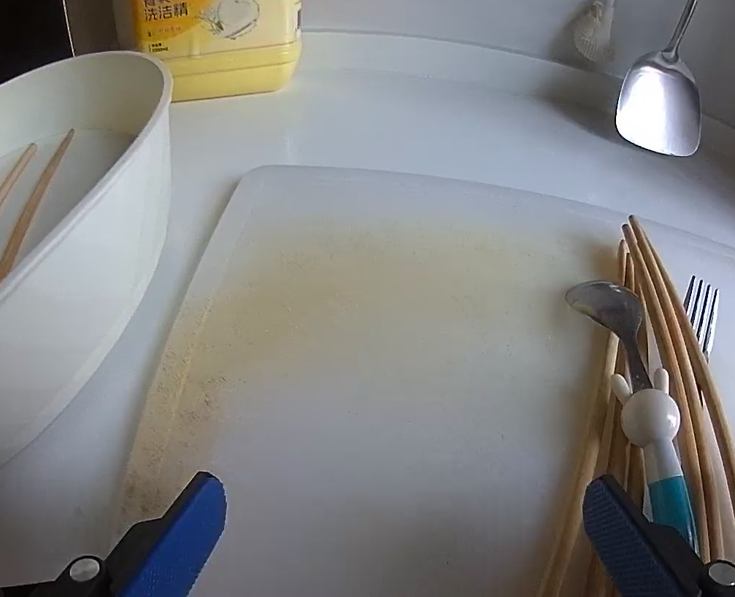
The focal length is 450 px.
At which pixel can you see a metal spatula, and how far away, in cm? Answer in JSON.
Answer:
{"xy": [661, 105], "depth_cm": 30.5}

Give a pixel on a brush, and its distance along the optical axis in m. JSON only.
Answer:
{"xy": [595, 32], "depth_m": 0.324}

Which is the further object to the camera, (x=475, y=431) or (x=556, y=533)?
(x=475, y=431)

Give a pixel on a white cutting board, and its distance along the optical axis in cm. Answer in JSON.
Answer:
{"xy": [391, 419], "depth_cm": 14.8}

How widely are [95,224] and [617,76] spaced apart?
0.457m

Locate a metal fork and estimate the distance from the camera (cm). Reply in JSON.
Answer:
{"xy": [701, 309], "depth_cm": 17.8}

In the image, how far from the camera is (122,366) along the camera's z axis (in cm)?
16.8

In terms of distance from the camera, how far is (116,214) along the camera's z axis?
13.7 cm

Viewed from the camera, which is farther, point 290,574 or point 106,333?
point 106,333

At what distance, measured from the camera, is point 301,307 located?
0.178m

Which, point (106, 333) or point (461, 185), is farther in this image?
point (461, 185)

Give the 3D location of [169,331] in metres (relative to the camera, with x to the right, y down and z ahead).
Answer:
(-0.085, 0.012, 0.178)

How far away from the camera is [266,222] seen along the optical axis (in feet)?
0.699

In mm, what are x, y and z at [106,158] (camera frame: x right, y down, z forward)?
(-162, -90, 234)

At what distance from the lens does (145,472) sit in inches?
5.15

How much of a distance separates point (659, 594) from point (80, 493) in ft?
0.593

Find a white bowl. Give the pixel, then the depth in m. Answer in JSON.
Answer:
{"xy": [63, 331], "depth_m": 0.127}

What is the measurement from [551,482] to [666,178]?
31.3 centimetres

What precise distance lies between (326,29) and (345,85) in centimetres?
7.0

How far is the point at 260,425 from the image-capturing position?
145 millimetres

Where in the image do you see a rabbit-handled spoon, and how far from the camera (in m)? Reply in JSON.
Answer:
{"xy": [647, 419], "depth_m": 0.127}

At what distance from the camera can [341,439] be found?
14.3cm

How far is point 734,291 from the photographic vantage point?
21.0 cm
